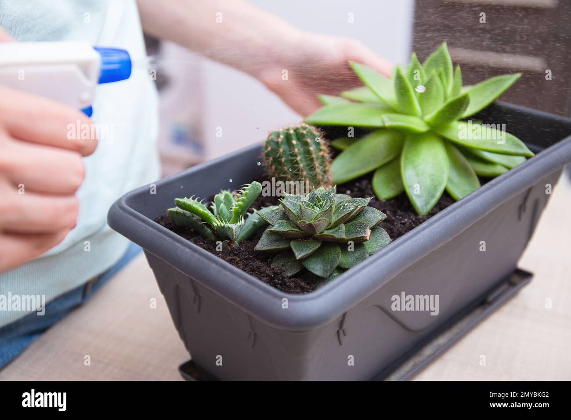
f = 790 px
depth of the blue spray bottle nozzle

about 19.2 inches

depth of pixel 382,197

about 23.2 inches

depth of pixel 84,279

about 24.2 inches

depth of pixel 14,203

about 17.9 inches

depth of pixel 301,81

about 26.3 inches

Length of the straight line joining pixel 84,279 and the blue spray bottle nozzle at 113,64?

about 7.8 inches

I'm wondering how far pixel 301,81 is from pixel 382,197.

about 5.5 inches

